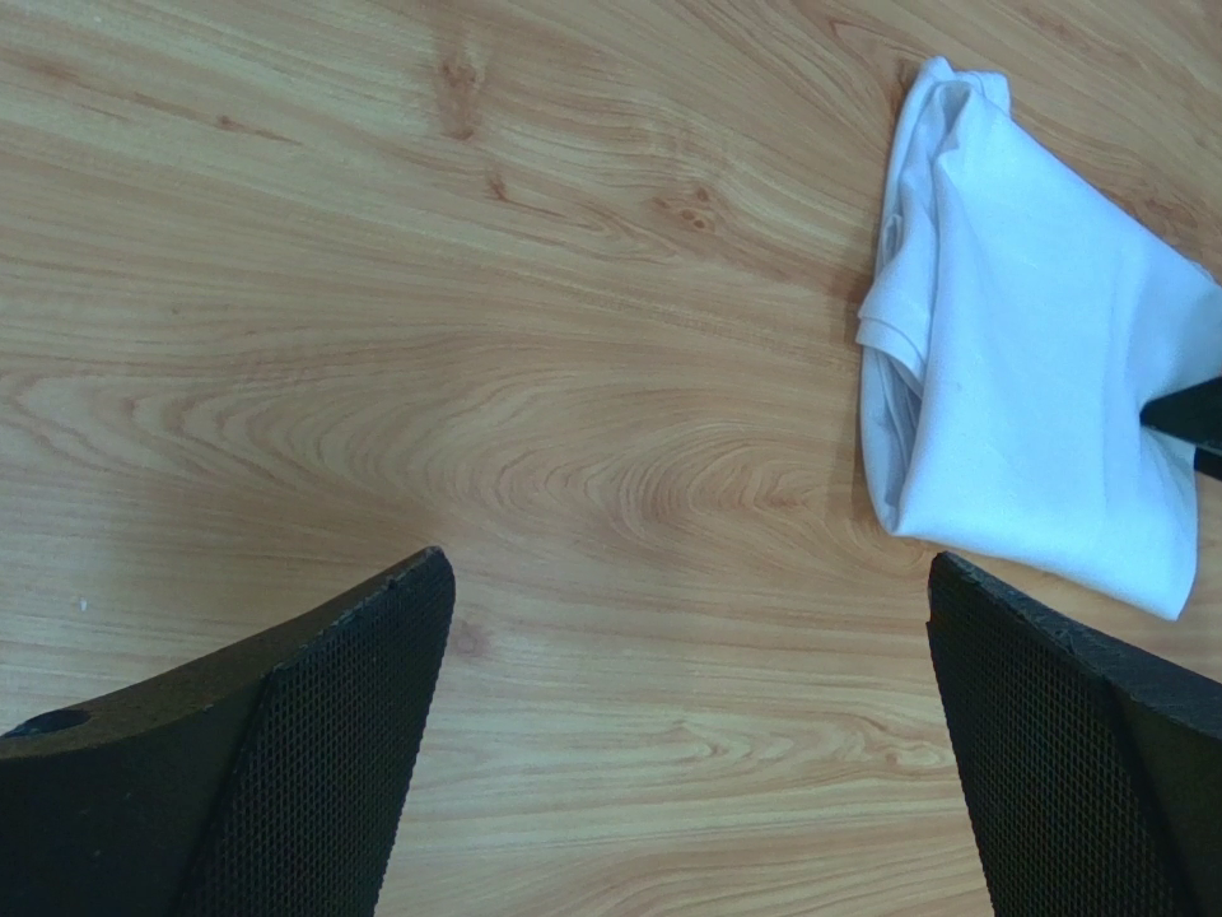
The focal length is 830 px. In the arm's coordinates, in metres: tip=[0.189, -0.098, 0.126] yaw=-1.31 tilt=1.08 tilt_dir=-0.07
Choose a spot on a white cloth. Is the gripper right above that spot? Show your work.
White cloth: pixel (1045, 320)
Going straight down, the gripper lands at: (482, 565)
Offset right in the picture ≈ 0.237 m
Offset up in the picture ≈ 0.109 m
Picture right, in the arm's axes = (cos(yaw), sin(yaw)) = (cos(-1.31), sin(-1.31)) = (0.258, -0.966)
Picture up, in the arm's axes = (-sin(yaw), cos(yaw)) = (0.966, 0.258)
Move = offset right × picture right + offset up × picture up = 0.237 × (0.258, -0.966) + 0.109 × (0.966, 0.258) = (0.166, -0.201) m
New position = tip + move = (0.189, -0.098) + (0.166, -0.201) = (0.355, -0.299) m
Length of the move = √(0.166² + (-0.201)²) = 0.261 m
Lined up (within 0.02 m)? 0.261 ≥ 0.02, so no
